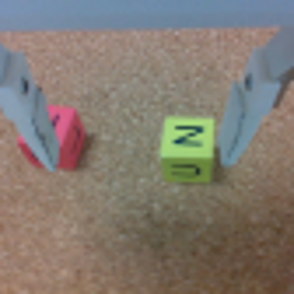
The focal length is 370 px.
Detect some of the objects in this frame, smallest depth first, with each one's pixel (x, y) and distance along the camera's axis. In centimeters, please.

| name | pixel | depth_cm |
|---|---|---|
| yellow-green letter cube | [187, 145] | 24.7 |
| red letter cube | [71, 134] | 27.2 |

